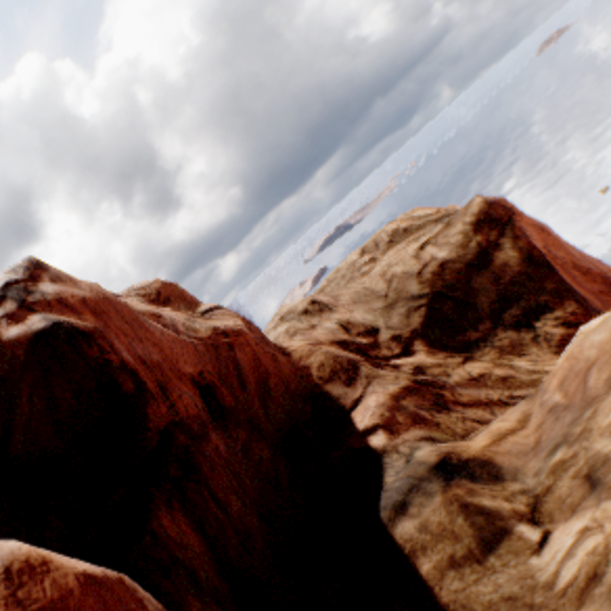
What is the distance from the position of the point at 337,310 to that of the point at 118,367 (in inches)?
423

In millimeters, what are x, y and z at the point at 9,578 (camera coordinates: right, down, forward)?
(-1956, 1810, 3973)

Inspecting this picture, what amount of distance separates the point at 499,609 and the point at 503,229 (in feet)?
37.4

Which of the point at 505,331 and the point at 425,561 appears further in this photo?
the point at 505,331

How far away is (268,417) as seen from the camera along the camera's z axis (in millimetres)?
12873

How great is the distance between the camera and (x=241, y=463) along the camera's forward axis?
36.8 feet

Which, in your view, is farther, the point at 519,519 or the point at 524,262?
the point at 524,262

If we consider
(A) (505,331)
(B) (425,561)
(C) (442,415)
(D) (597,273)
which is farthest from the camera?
(D) (597,273)

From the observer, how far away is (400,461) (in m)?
10.8

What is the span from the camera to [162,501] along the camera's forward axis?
836 cm

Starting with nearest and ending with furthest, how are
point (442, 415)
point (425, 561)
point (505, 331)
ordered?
point (425, 561) < point (442, 415) < point (505, 331)

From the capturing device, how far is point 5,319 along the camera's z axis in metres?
9.02

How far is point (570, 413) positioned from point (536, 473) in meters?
0.89

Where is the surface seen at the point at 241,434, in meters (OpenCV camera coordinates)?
(-1.17, 2.33, 11.78)

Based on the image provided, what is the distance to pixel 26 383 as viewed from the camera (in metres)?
8.06

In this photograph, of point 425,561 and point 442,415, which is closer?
point 425,561

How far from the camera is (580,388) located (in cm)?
944

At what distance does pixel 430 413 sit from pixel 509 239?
6276 mm

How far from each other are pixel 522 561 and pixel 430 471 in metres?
2.05

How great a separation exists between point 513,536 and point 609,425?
5.50 feet

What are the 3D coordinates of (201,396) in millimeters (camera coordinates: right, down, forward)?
(-1778, 1565, 11143)

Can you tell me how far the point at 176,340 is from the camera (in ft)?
39.4

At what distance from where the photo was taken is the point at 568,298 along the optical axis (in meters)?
15.6
